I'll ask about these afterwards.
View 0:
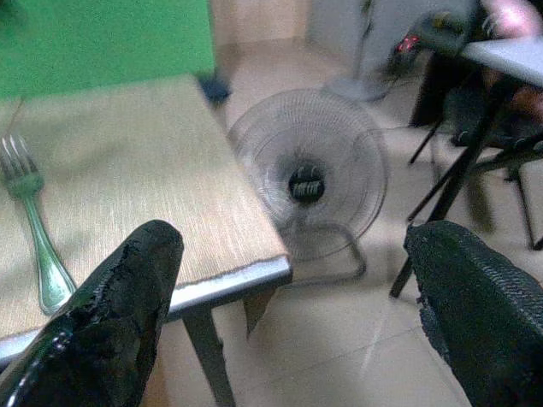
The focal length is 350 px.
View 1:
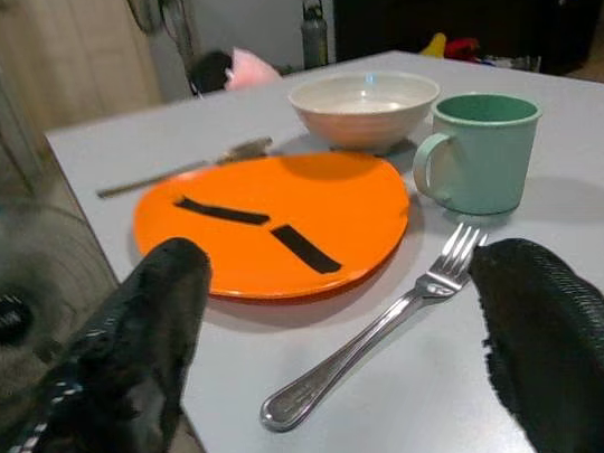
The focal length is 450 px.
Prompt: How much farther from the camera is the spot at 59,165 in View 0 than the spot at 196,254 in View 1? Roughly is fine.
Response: 23 cm

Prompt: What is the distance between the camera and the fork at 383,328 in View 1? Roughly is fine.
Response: 25 cm

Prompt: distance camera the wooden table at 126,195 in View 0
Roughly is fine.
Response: 28 cm

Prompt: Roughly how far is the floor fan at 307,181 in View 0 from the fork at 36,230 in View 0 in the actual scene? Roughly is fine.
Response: 61 cm

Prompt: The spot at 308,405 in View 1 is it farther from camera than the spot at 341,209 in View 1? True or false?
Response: false

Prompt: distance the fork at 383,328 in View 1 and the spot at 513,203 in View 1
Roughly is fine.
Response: 17 cm

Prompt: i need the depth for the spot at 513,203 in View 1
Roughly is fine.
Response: 34 cm

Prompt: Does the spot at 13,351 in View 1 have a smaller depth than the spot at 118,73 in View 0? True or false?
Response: false

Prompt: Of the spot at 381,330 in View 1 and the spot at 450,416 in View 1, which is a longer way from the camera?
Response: the spot at 381,330 in View 1

